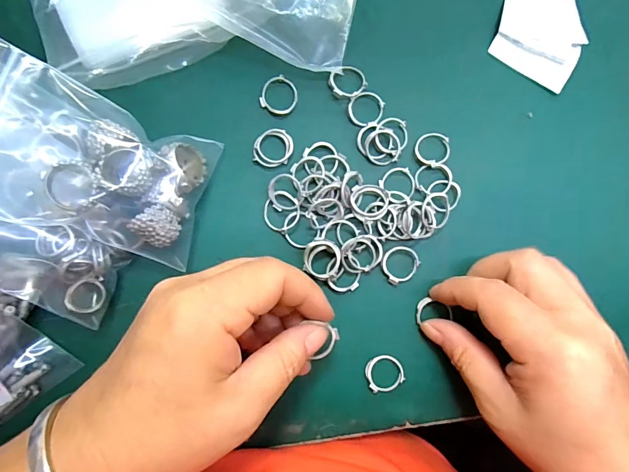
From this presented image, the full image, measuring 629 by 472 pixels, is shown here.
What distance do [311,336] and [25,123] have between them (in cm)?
17.4

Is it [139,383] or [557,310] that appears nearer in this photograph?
[139,383]

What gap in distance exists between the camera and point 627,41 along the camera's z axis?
25.0 cm

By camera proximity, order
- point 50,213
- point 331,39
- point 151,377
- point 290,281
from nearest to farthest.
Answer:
point 151,377, point 290,281, point 50,213, point 331,39

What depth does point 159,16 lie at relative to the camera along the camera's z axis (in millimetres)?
206

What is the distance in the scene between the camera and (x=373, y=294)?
0.761 ft

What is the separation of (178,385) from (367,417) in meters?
0.131

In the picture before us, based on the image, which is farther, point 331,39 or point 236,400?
point 331,39

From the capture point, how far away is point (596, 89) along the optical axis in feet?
0.804

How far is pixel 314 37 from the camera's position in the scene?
22.6cm

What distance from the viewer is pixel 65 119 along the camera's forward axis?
0.655ft

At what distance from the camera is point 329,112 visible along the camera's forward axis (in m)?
0.236

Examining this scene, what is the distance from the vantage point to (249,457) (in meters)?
0.216

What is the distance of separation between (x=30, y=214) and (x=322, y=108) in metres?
0.165

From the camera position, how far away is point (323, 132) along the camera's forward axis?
235 millimetres

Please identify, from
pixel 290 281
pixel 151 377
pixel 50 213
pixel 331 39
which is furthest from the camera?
pixel 331 39

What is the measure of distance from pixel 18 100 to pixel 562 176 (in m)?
0.310

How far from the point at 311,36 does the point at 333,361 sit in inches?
7.49

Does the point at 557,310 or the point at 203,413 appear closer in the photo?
the point at 203,413

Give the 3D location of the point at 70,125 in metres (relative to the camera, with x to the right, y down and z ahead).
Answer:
(-0.127, -0.057, 0.202)

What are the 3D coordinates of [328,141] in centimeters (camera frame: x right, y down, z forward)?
(0.9, -5.7, 23.5)

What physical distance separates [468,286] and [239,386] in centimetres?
12.4

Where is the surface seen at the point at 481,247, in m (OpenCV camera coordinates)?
(0.105, 0.007, 0.244)
